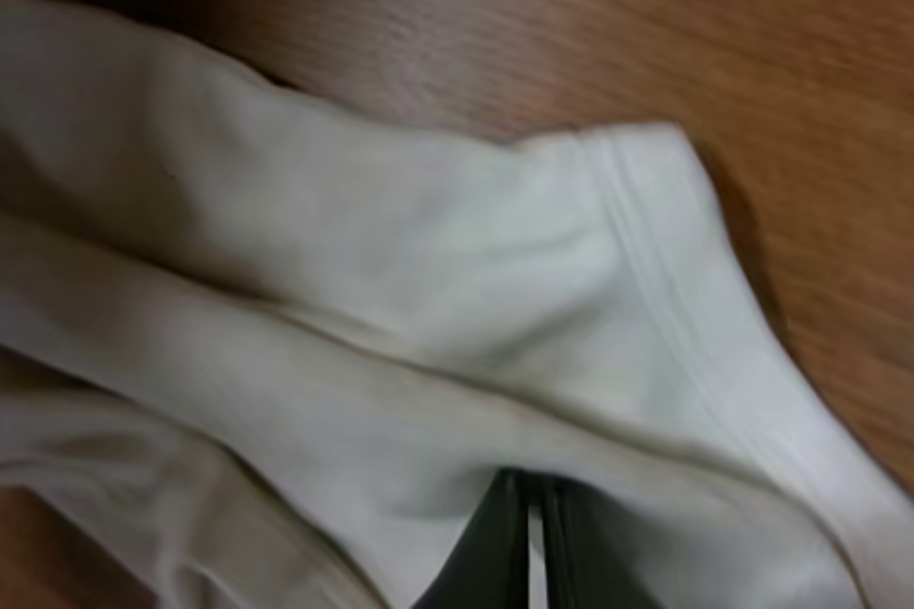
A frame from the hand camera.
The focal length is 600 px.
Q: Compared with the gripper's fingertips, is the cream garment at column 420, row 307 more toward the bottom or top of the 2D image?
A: top
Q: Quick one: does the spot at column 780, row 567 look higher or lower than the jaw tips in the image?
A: lower
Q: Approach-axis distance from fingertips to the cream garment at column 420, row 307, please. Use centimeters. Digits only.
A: 2.3
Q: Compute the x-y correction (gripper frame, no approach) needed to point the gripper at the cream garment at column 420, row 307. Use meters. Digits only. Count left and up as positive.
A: 0.023, 0.021
